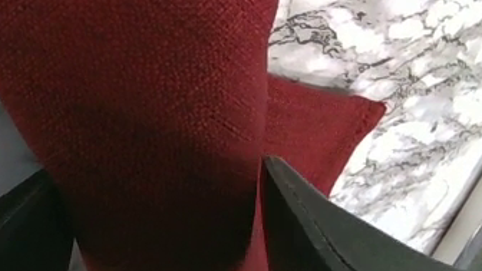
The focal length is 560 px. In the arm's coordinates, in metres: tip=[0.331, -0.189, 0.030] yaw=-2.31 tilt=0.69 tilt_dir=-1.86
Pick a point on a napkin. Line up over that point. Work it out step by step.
Napkin: pixel (145, 121)
Going straight down, the gripper lands at: (167, 169)
Gap right in the image ~ -0.016 m
Gap up in the image ~ 0.034 m
Image right, in the arm's axes = (cos(yaw), sin(yaw)) = (cos(-2.31), sin(-2.31)) = (-0.674, -0.739)
Image up, in the arm's axes = (-sin(yaw), cos(yaw)) = (0.739, -0.674)
Move = gap right * image right + gap up * image up = -0.016 * (-0.674, -0.739) + 0.034 * (0.739, -0.674) = (0.036, -0.011) m
Goal = tip + move = (0.331, -0.189) + (0.036, -0.011) = (0.367, -0.200) m
Length of the move = sqrt(0.036**2 + (-0.011)**2) = 0.038 m
Lined up to begin with (within 0.02 m)? 0.038 >= 0.02, so no
